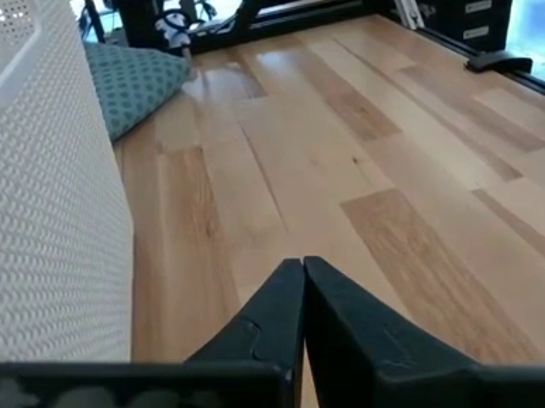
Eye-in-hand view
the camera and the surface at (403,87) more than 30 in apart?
no
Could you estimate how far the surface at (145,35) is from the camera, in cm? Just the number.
65.7
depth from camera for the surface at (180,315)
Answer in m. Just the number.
0.278
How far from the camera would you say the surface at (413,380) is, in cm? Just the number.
4.9
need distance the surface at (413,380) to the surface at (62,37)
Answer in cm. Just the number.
24.7
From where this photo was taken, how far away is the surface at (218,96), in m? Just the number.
0.544
